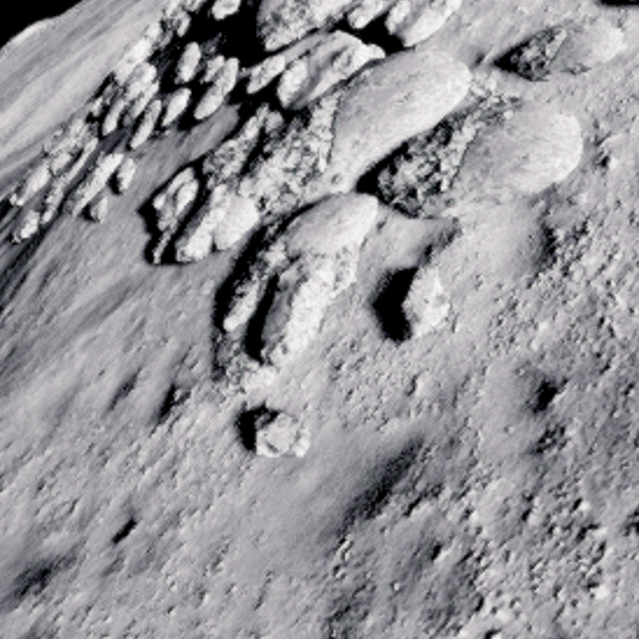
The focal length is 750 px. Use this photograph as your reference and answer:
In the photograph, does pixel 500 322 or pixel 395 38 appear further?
pixel 395 38

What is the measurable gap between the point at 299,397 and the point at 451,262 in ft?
5.94

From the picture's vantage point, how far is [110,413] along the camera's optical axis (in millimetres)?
8574

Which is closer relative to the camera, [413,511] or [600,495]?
[600,495]

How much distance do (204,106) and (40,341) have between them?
4424 mm

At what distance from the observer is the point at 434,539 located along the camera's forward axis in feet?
16.6

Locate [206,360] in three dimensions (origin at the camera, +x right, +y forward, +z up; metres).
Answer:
(-1.24, 7.93, -0.44)

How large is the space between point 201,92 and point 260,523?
28.7 ft

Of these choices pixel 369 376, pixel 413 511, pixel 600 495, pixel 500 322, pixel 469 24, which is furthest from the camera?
pixel 469 24

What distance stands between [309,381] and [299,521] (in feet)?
4.71

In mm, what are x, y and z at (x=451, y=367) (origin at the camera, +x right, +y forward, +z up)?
(1029, 6030, -387)

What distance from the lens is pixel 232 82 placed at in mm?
11375

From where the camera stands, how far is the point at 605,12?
24.1 ft

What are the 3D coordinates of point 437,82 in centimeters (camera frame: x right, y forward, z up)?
(116, 769, 238)

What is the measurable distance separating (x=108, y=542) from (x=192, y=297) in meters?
3.09

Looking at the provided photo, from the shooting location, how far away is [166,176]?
11.7 m

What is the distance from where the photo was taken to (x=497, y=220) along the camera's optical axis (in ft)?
21.8

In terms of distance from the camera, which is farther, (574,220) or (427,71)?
(427,71)

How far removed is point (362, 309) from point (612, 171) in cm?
236

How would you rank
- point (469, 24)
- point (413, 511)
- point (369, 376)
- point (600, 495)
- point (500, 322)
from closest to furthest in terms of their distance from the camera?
point (600, 495) < point (413, 511) < point (500, 322) < point (369, 376) < point (469, 24)

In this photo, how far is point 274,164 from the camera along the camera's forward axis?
8702mm

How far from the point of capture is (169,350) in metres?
8.54

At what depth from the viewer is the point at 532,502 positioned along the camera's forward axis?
4.83 metres
